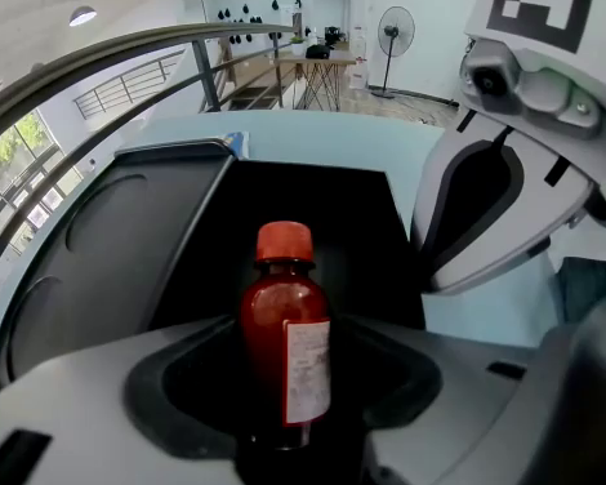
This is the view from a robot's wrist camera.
[INFO] line length the spot at pixel (392, 81) to the small bottle at (286, 338): 4.446m.
[INFO] farther item, the spot at pixel (203, 62) vs the spot at pixel (290, 234): The spot at pixel (203, 62).
[INFO] the small bottle at (286, 338) observed depth: 0.075m.
[INFO] farther one between the spot at pixel (392, 81) and the spot at pixel (301, 138): The spot at pixel (392, 81).
[INFO] the spot at pixel (308, 293) distance to camera: 0.087m.
[INFO] d(the spot at pixel (203, 62), the spot at pixel (417, 80)): 3.999m.
